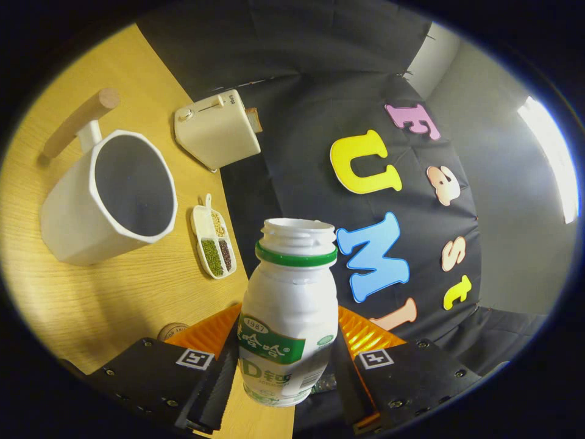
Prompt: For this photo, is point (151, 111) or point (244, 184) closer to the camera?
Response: The nearer one is point (151, 111).

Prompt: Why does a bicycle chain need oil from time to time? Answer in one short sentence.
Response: Oil reduces friction and helps keep the chain from wearing out or rusting.

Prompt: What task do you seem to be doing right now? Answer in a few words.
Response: Gripping a small bottle.

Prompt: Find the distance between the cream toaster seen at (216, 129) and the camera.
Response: Roughly 35.6 cm from the viewpoint.

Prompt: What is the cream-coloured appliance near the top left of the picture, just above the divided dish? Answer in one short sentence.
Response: It is a toaster.

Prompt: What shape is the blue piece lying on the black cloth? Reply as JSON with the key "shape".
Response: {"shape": "letter M"}

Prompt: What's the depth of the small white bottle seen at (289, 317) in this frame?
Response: Roughly 8.1 cm from the viewpoint.

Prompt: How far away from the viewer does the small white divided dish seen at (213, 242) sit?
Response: The depth is 36.1 cm.

